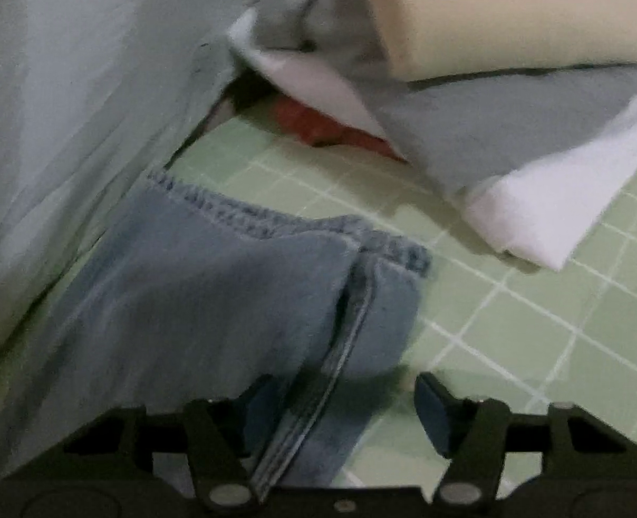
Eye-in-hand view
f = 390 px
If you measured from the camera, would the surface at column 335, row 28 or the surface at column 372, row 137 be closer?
The surface at column 335, row 28.
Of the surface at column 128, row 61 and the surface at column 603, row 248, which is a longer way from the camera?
The surface at column 128, row 61.
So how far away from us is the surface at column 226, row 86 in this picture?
Approximately 36.0 cm.
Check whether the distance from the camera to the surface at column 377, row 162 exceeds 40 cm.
Nope.
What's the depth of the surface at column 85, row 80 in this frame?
Approximately 21.5 cm.
